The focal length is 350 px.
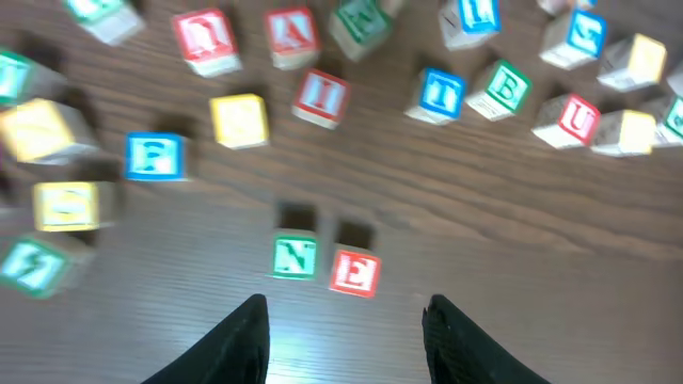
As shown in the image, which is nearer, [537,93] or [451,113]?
[451,113]

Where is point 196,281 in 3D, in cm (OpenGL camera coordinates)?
(-10.9, -6.6, -25.6)

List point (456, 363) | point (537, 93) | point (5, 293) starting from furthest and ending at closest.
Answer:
1. point (537, 93)
2. point (5, 293)
3. point (456, 363)

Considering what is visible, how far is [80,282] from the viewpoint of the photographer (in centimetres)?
24.2

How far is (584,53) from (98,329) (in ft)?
1.384

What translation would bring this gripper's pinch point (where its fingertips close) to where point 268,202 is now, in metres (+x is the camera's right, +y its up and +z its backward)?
(-0.056, 0.026, -0.168)

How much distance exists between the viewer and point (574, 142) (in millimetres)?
279

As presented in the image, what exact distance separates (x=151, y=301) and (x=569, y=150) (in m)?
0.364

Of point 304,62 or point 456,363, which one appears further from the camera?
point 304,62

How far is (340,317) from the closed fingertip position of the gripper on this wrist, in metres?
0.191

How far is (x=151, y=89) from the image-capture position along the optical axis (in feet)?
0.808

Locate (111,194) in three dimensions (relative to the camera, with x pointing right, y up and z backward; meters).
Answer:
(-0.161, -0.002, -0.238)

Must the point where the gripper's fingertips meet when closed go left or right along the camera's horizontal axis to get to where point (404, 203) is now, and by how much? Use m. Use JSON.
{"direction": "right", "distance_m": 0.050}

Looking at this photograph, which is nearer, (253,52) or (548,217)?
(253,52)

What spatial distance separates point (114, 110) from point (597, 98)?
0.396 metres

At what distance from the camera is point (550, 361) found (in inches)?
12.13

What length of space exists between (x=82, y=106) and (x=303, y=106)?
155 mm

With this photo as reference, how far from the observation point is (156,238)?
0.250 m

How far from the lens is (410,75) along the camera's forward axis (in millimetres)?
279

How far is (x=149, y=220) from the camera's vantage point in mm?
249

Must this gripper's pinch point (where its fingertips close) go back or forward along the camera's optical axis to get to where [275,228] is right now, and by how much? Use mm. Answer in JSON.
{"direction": "forward", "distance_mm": 169}

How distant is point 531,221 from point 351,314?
175 mm

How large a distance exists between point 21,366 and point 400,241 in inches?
11.15

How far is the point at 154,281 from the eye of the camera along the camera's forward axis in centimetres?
25.1

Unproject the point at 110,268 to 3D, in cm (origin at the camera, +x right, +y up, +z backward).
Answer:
(-16.7, -5.4, -24.5)

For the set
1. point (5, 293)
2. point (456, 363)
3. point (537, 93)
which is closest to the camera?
point (456, 363)

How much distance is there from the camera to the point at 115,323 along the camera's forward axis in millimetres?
247
